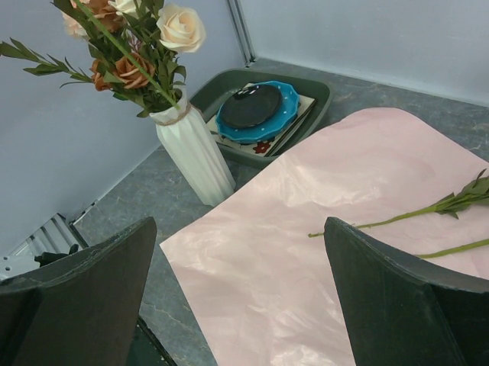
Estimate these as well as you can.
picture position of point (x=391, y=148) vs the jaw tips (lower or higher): higher
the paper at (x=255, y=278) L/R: right
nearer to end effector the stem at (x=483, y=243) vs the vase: the vase
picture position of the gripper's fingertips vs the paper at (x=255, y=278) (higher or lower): higher
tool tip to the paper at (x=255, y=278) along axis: 11.8 cm
